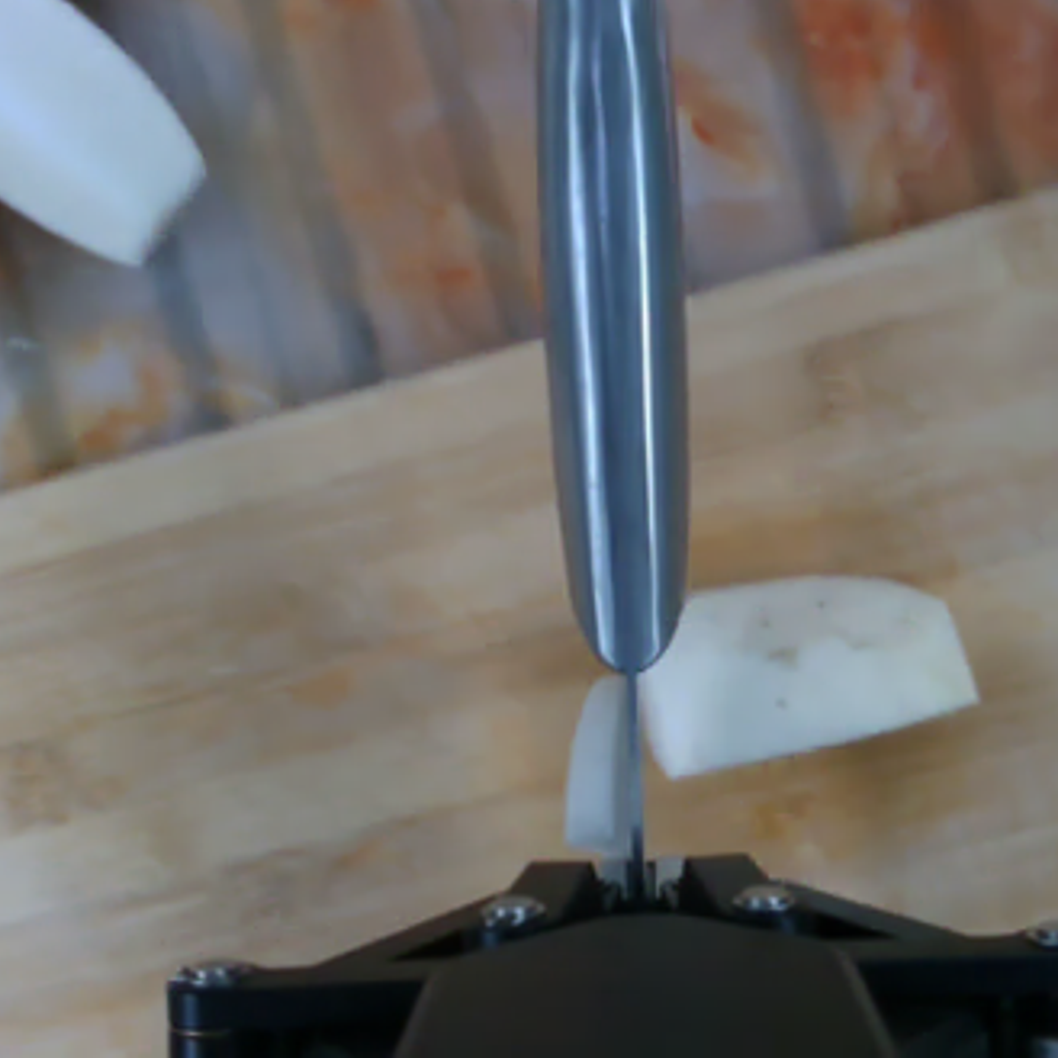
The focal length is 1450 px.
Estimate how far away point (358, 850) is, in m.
0.34
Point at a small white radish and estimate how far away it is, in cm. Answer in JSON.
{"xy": [815, 660], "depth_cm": 31.4}
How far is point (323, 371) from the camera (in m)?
0.36
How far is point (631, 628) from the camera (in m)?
0.17
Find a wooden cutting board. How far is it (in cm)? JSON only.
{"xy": [229, 670], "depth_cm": 34.4}
